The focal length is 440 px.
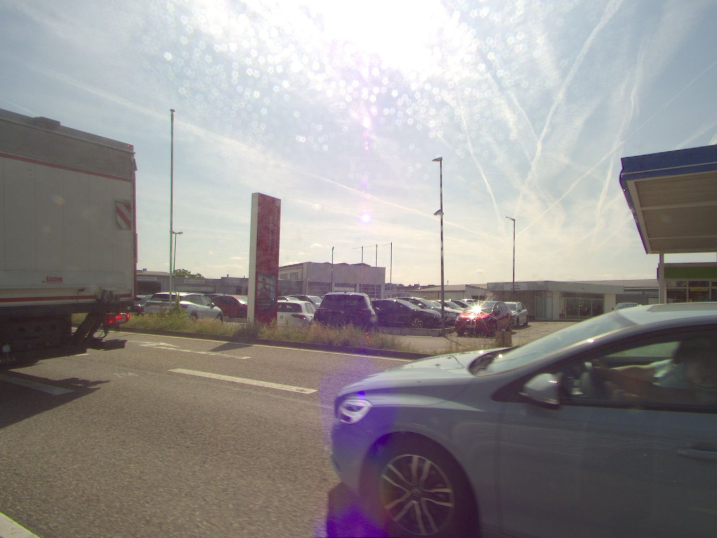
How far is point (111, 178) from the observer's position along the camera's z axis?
6.89m

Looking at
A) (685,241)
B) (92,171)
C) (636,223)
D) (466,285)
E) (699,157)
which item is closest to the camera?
(92,171)

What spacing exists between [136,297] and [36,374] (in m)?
1.98

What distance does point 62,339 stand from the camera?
6551mm

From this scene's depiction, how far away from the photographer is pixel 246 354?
31.5 ft

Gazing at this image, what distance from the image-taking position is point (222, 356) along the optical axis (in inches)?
361

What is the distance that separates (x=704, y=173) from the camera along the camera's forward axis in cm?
1214

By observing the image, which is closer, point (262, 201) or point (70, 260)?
point (70, 260)

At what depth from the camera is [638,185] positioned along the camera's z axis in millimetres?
13882

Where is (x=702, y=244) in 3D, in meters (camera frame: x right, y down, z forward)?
(20.02, -1.36, 25.65)

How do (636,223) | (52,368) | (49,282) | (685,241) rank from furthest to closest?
(685,241) > (636,223) > (52,368) > (49,282)

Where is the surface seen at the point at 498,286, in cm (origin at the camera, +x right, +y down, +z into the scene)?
(1383, 170, 4341)

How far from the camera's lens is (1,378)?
22.4 feet

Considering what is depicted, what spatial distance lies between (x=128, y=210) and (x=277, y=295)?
7561 mm

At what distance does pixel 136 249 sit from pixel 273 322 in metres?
5.14

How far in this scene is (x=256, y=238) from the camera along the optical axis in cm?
1369

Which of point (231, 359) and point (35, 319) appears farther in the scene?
point (231, 359)

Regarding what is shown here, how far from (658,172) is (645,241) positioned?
1434 centimetres

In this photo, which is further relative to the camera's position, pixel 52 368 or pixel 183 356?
pixel 183 356

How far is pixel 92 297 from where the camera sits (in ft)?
21.7

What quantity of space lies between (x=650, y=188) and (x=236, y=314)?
899 inches

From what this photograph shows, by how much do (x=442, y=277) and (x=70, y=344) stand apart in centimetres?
1653

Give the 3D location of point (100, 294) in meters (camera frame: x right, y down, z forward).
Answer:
(-3.93, 0.37, 6.69)
